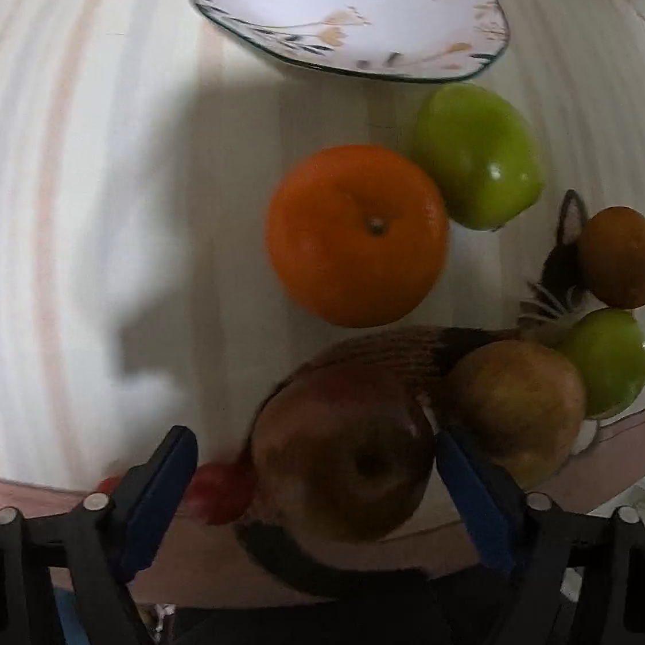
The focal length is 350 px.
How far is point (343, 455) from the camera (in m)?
0.10
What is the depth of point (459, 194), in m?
0.11
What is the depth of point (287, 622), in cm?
15.7
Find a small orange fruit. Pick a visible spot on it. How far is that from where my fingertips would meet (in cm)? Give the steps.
Where the fingertips would meet: at (314, 425), depth ≈ 13.1 cm
Small orange fruit: at (358, 226), depth ≈ 9.6 cm
Ahead = object depth − fingertip depth = 9.6 − 13.1 = -3.5 cm
Right of the fingertips ≈ 1.2 cm
Down from the fingertips ≈ -6.5 cm
Distance = √(ahead² + right² + down²) = √((-3.5)² + 1.2² + (-6.5)²) = 7.5 cm
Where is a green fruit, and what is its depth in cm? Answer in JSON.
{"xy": [476, 146], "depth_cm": 9.8}
